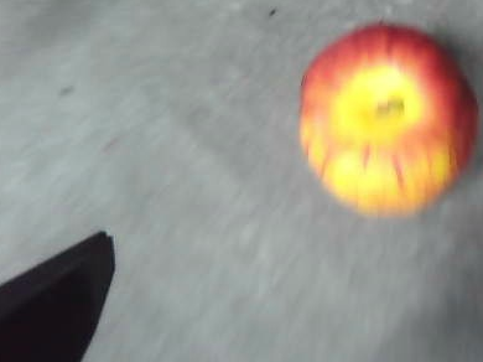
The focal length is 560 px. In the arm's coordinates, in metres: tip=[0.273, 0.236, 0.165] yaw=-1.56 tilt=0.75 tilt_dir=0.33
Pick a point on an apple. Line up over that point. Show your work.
Apple: at (389, 112)
Spot straight below the gripper: (401, 277)
Gap right in the image ≈ 0.006 m, after correcting for the viewing angle (in raw pixels, the point is left of the landing spot)
Gap up in the image ≈ 0.056 m
Image right, in the arm's axes = (cos(yaw), sin(yaw)) = (cos(-1.56), sin(-1.56)) = (0.011, -1.000)
Image up, in the arm's axes = (-sin(yaw), cos(yaw)) = (1.000, 0.011)
Move = gap right × image right + gap up × image up = 0.006 × (0.011, -1.000) + 0.056 × (1.000, 0.011) = (0.056, -0.005) m
Goal = tip + move = (0.273, 0.236) + (0.056, -0.005) = (0.329, 0.231) m
Distance to move = √(0.056² + (-0.005)²) = 0.056 m
Already lined up (within 0.02 m)? 0.056 ≥ 0.02, so no
